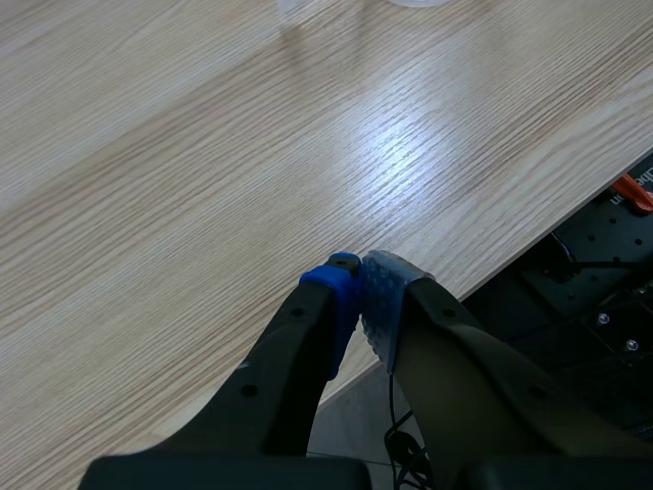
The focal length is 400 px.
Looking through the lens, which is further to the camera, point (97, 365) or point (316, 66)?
point (316, 66)

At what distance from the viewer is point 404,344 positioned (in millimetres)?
100

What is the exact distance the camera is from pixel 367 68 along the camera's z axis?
9.38 inches

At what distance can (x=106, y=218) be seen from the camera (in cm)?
22.5

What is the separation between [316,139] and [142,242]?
111 millimetres

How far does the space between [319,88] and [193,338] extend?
0.158 meters

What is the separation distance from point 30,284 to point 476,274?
23.3 centimetres

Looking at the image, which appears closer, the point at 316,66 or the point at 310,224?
the point at 310,224

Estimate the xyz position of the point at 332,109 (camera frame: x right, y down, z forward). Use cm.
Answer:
(0.1, -8.3, 23.0)

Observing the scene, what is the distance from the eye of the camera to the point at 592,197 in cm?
18.9

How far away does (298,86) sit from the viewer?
24.1 centimetres

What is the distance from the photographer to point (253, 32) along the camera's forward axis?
0.267m

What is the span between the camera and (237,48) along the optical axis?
263mm

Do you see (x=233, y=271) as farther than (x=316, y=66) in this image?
No

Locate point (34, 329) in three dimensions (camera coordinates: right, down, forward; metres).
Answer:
(-0.153, 0.039, 0.205)

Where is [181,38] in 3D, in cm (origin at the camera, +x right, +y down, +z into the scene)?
(-10.4, -15.0, 27.6)

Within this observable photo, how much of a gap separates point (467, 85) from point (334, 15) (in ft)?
0.341

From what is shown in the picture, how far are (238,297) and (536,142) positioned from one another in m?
0.168

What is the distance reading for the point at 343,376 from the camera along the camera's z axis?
6.80 inches

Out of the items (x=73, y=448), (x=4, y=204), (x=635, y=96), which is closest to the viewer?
(x=73, y=448)

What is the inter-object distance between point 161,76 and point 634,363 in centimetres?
43.7

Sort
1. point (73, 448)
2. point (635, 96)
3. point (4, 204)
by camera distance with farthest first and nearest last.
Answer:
point (4, 204)
point (635, 96)
point (73, 448)

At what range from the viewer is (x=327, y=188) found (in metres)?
0.211
